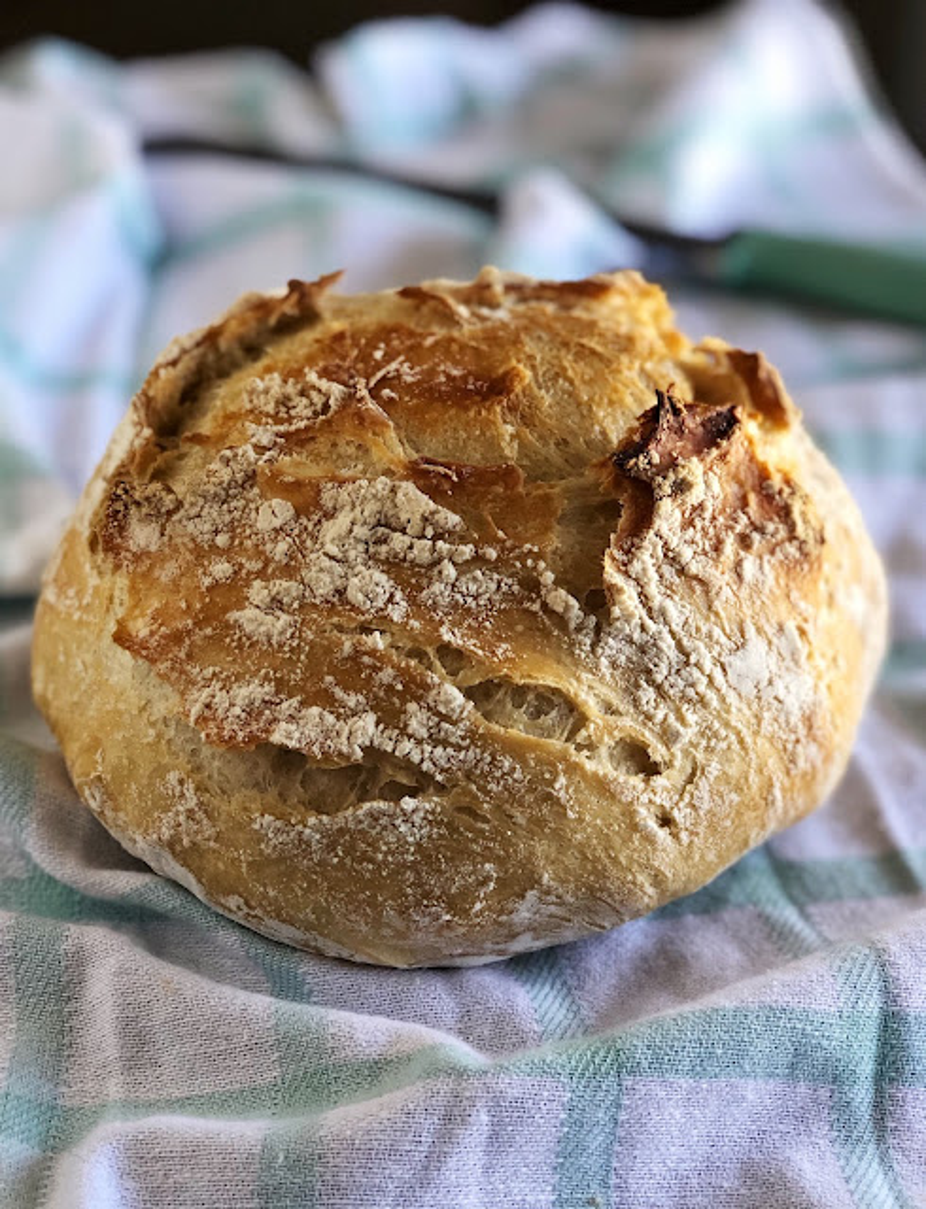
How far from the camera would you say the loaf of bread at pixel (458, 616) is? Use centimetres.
39.8 centimetres
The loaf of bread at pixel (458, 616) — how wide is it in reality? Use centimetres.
19.5 centimetres
